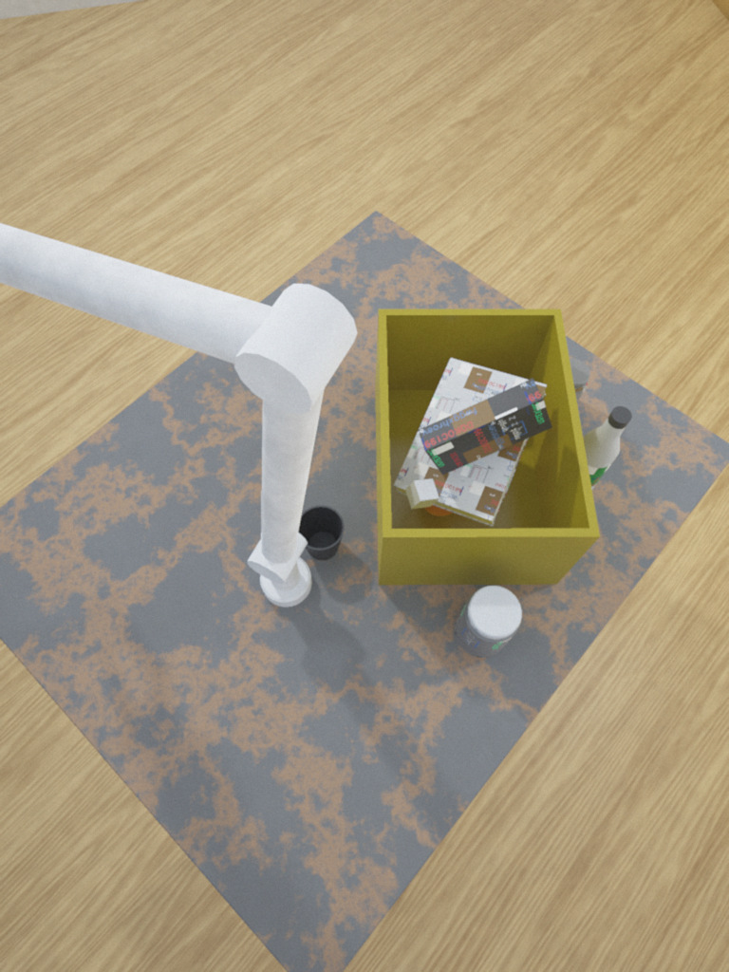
breadth of the jar seen at (488, 621):
3 in.
the box seen at (486, 427) size along longest axis:
7 in.
farther from lens, the cup seen at (322, 531) or the box seen at (486, 427):
The cup.
